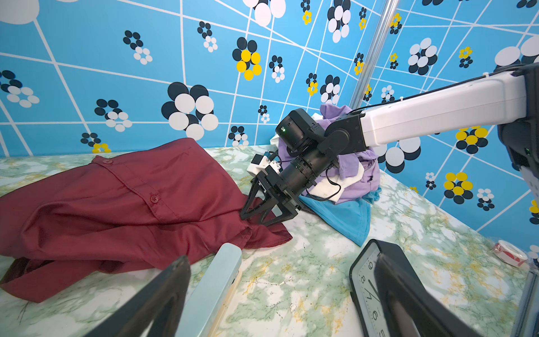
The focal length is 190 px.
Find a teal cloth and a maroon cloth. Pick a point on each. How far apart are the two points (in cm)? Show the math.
Teal cloth: at (347, 216), depth ~ 47.4 cm
Maroon cloth: at (135, 209), depth ~ 29.7 cm
Offset across the image ~ 40.2 cm
Depth offset = 47.4 - 29.7 = 17.7 cm
Straight-line distance = sqrt(offset across the image**2 + depth offset**2) = sqrt(40.2**2 + 17.7**2) = 43.9 cm
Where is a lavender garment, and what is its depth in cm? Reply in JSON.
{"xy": [349, 160], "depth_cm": 52.4}
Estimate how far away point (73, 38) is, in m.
0.411
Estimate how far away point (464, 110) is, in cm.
24.8
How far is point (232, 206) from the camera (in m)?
0.367
